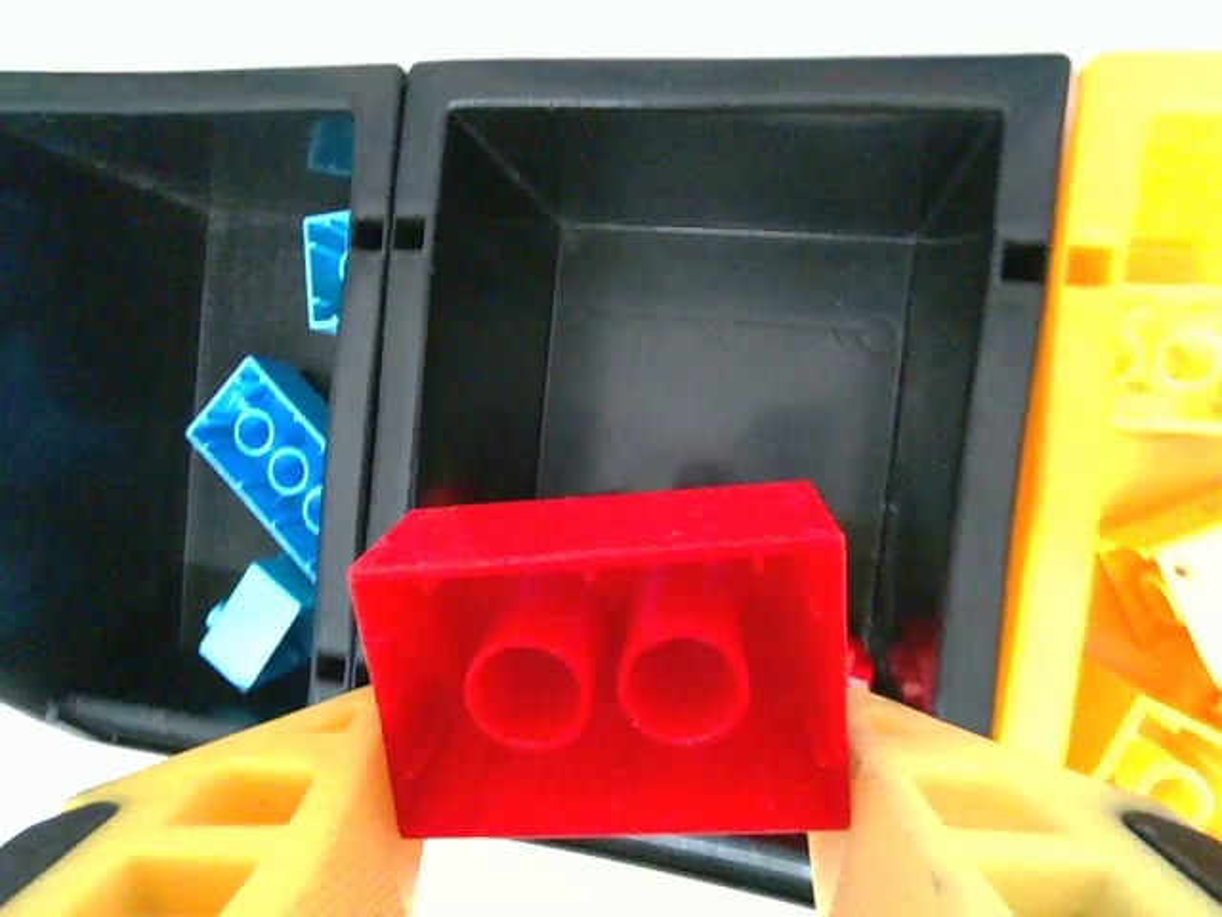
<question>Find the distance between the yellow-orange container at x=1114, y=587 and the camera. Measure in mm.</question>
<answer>183 millimetres</answer>
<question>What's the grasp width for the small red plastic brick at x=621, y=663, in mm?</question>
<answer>47 millimetres</answer>
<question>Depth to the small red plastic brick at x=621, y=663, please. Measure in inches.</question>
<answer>2.8 inches</answer>
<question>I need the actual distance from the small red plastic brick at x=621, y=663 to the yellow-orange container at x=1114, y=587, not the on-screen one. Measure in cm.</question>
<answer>16.8 centimetres</answer>
